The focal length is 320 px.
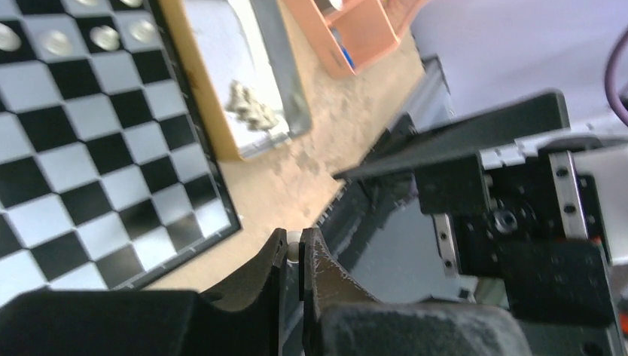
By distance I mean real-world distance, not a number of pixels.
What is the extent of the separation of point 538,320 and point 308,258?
146 mm

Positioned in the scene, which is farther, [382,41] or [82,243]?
[382,41]

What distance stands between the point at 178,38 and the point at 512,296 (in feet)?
1.13

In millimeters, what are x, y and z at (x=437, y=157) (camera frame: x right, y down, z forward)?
(69, -12, 180)

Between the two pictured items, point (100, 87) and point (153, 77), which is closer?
point (100, 87)

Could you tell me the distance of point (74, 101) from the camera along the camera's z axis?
262 mm

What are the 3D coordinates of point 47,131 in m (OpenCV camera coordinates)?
(-0.206, -0.036, 0.250)

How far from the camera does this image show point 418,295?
26.44 inches

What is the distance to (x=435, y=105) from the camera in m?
0.73

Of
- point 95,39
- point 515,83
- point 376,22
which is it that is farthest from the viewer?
point 515,83

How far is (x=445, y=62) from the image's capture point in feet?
2.38

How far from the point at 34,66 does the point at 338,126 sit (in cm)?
36.6

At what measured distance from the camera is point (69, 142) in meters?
0.26

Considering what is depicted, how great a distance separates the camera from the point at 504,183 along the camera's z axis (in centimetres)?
20.2

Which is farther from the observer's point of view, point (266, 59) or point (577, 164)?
point (266, 59)

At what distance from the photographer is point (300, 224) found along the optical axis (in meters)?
0.46

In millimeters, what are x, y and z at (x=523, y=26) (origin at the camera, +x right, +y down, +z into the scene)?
(391, -283, 596)

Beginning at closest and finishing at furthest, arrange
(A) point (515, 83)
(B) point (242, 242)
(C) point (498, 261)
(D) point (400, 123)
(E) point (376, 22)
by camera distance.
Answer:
(C) point (498, 261) < (B) point (242, 242) < (E) point (376, 22) < (D) point (400, 123) < (A) point (515, 83)

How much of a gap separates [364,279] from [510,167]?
395 mm

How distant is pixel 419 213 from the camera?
0.68 meters

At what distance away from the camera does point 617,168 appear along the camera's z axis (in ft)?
0.54

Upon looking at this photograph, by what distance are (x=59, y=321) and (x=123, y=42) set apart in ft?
1.05

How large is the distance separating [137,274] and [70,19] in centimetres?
22.0
